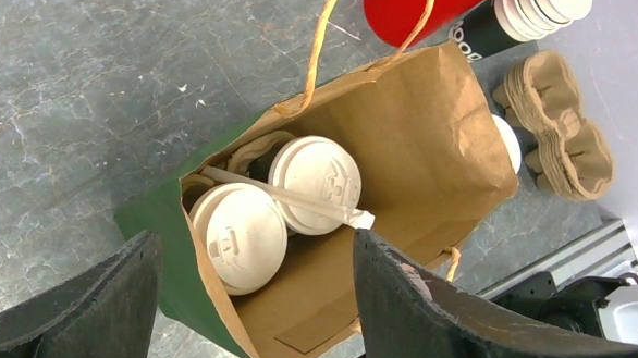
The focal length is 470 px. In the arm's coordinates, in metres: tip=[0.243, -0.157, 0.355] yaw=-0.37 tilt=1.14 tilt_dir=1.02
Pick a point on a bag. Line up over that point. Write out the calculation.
Bag: pixel (402, 112)
Where the gripper would land: (186, 256)
Offset right in the picture ≈ 0.177 m
Offset up in the picture ≈ 0.115 m
Picture right, in the arm's axes = (cos(yaw), sin(yaw)) = (cos(-0.37), sin(-0.37)) = (0.932, -0.362)
Picture up, in the arm's axes = (-sin(yaw), cos(yaw)) = (0.362, 0.932)
Move = offset right * picture right + offset up * picture up = 0.177 * (0.932, -0.362) + 0.115 * (0.362, 0.932) = (0.207, 0.043) m
Target = tip + move = (0.243, -0.157) + (0.207, 0.043) = (0.450, -0.114) m
Distance to move = sqrt(0.207^2 + 0.043^2) = 0.211 m
Lined up before the move (within 0.02 m)? 0.211 >= 0.02, so no
